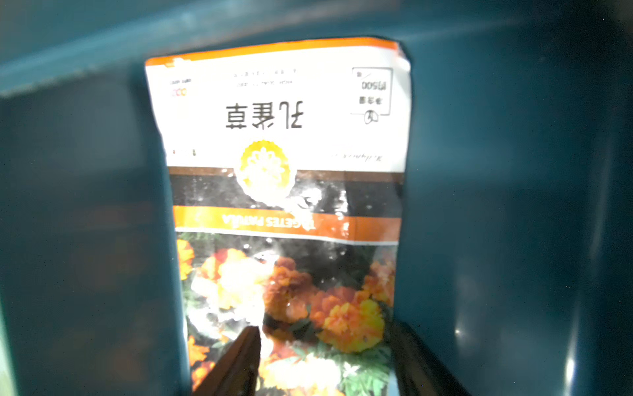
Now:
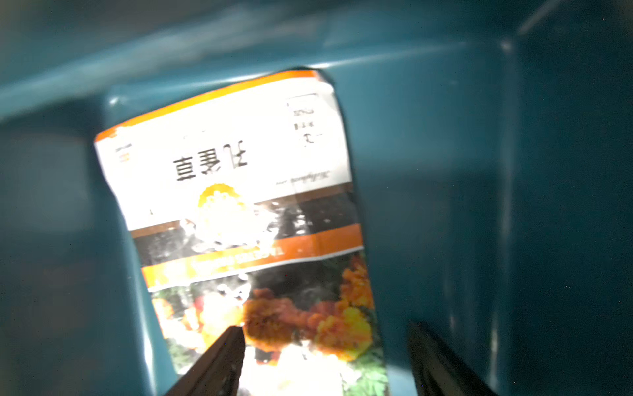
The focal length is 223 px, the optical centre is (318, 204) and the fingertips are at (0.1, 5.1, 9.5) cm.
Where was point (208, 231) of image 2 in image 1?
[246, 186]
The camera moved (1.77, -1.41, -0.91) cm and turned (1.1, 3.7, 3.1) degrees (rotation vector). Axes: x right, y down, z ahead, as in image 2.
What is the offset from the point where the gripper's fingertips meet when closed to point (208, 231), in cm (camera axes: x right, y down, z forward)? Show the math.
In image 1: (246, 186)
Lens distortion: small, but non-square pixels can throw off triangulation
Depth ~ 9.6 cm
Right of the camera = (x - centre x) * depth / focal length = (208 - 318) * 9.6 / 223 = -4.7 cm
Down from the camera = (y - centre y) * depth / focal length = (231 - 204) * 9.6 / 223 = 1.2 cm
Offset = (right, down, depth) - fingertips = (-4.7, 1.2, 9.6) - (0.1, 5.1, 9.5) = (-4.8, -3.9, 0.1) cm
Would the fingertips close on that exact spot? no
